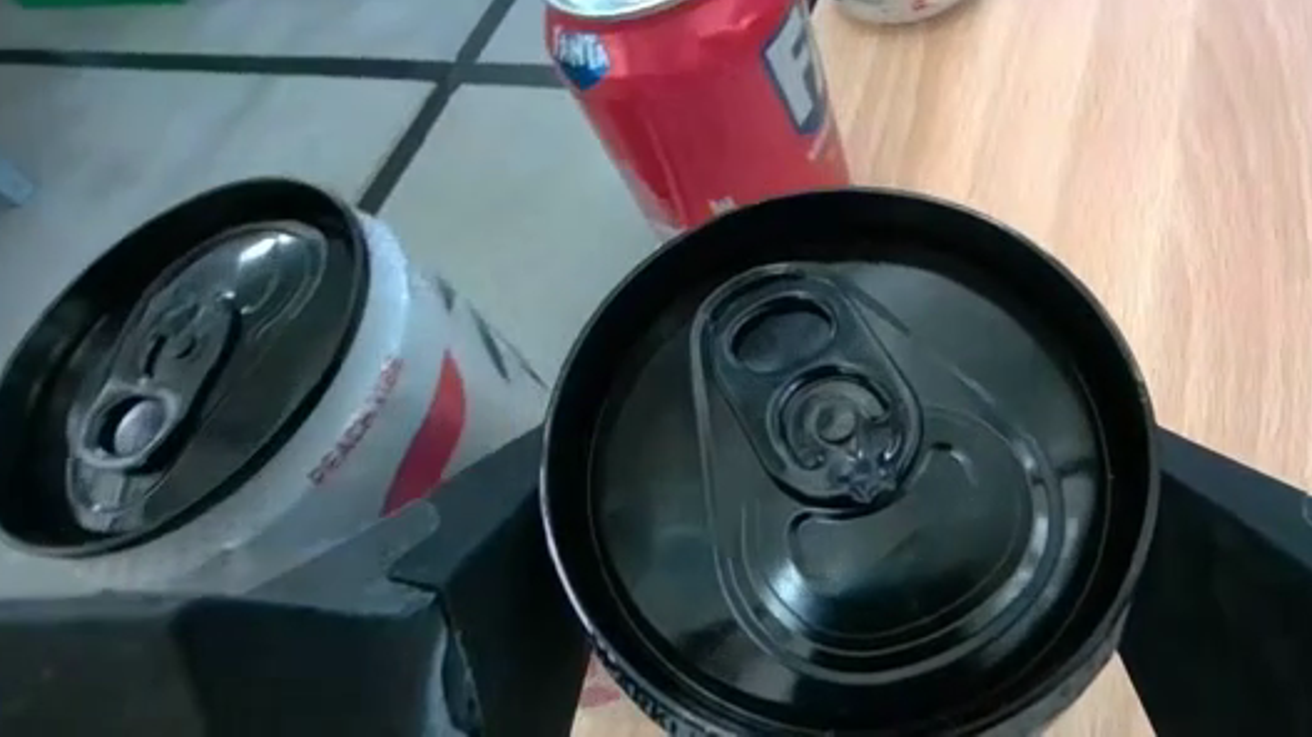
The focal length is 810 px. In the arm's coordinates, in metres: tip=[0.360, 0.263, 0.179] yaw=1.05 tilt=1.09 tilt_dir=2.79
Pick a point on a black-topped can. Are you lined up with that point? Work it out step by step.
Black-topped can: at (850, 461)
Spot straight below the gripper: (841, 437)
Offset right in the picture ~ 0.005 m
Offset up in the picture ~ -0.017 m
Picture right, in the arm's axes = (cos(yaw), sin(yaw)) = (cos(1.05), sin(1.05)) = (0.498, 0.867)
Picture up, in the arm's axes = (-sin(yaw), cos(yaw)) = (-0.867, 0.498)
Move = offset right * picture right + offset up * picture up = 0.005 * (0.498, 0.867) + (-0.017) * (-0.867, 0.498) = (0.017, -0.004) m
New position = tip + move = (0.360, 0.263) + (0.017, -0.004) = (0.377, 0.259) m
Length of the move = sqrt(0.017**2 + (-0.004)**2) = 0.017 m
Lined up (within 0.02 m)? 0.017 < 0.02, so yes
